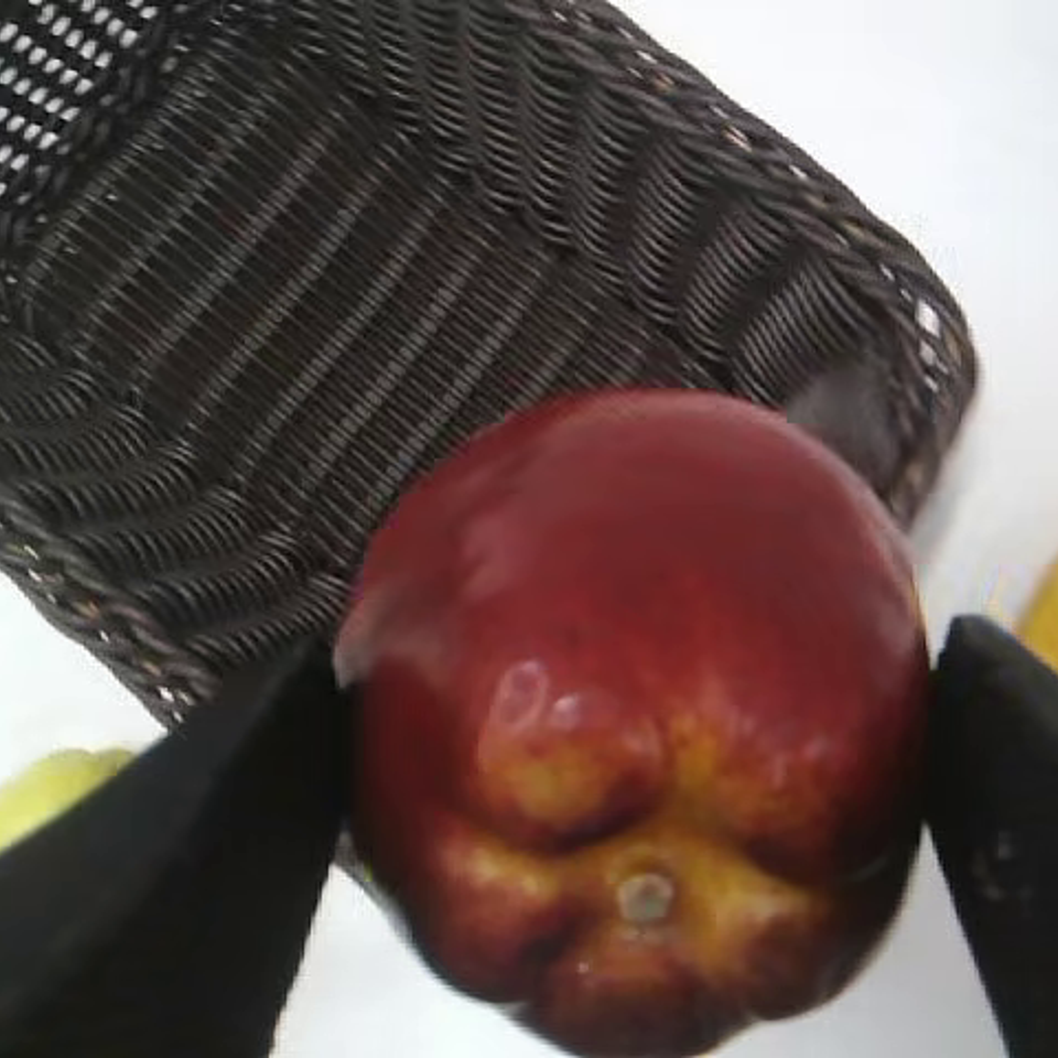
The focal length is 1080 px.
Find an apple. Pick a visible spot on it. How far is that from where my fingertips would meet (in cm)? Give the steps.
Where the fingertips would meet: at (640, 715), depth ≈ 12.1 cm
Apple: at (635, 706), depth ≈ 9.2 cm
Forward = object depth - fingertip depth = 9.2 - 12.1 = -2.9 cm
Right of the fingertips ≈ 0.0 cm
Down from the fingertips ≈ -0.7 cm
Distance = sqrt(forward^2 + right^2 + down^2) = sqrt((-2.9)^2 + 0.0^2 + (-0.7)^2) = 3.0 cm
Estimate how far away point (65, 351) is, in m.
0.354
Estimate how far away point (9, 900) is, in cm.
7.1
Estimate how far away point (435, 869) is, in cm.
9.6
